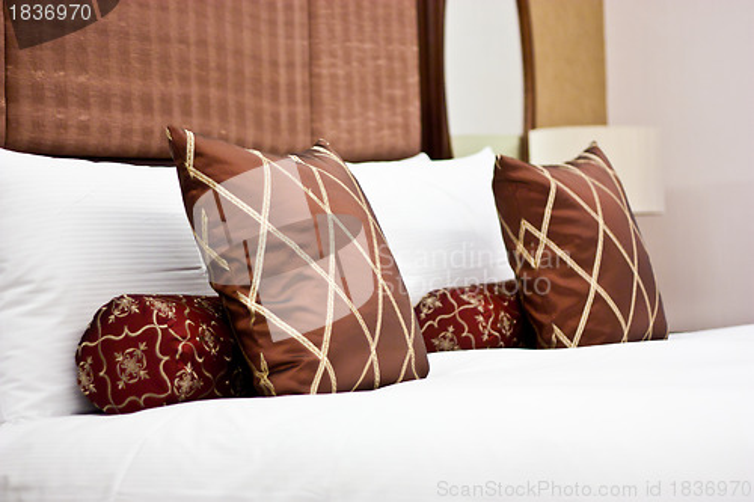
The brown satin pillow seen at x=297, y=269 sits 192 centimeters from the camera.
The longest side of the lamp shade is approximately 36 centimeters.
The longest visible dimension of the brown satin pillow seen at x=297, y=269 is 50 centimeters.
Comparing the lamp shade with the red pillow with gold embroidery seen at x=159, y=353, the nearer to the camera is the red pillow with gold embroidery.
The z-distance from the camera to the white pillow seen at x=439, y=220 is 252 centimeters.
